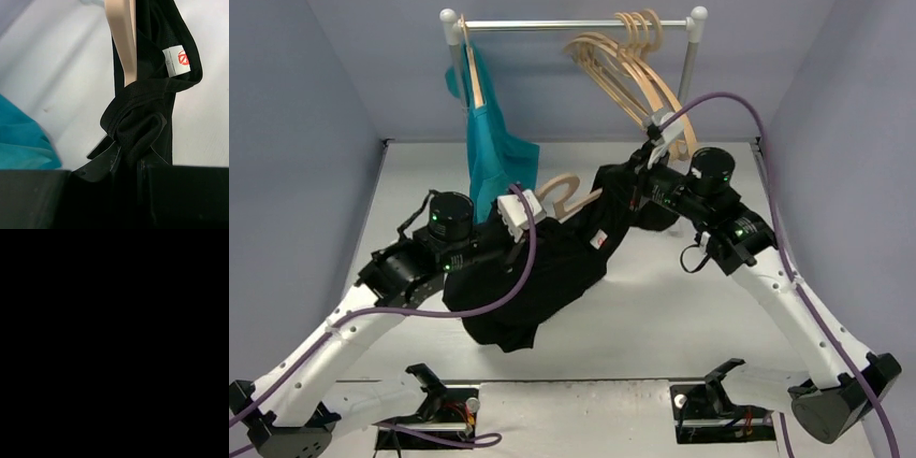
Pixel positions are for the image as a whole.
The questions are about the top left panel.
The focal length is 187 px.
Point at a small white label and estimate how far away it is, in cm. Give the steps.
Pixel: (177, 61)
Edge pixels: (172, 46), (180, 74)
Size in the image = √((180 − 172)² + (74 − 46)²) = 29 px
Actual size ≈ 2.9 cm
Distance from the camera = focal length × actual size / size in the image = 187 × 2.9 / 29 = 18.7 cm
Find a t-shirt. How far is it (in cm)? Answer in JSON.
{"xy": [147, 126], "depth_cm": 11.4}
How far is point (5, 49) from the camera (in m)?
0.510
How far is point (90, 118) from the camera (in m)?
0.429
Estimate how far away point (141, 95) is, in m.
0.115
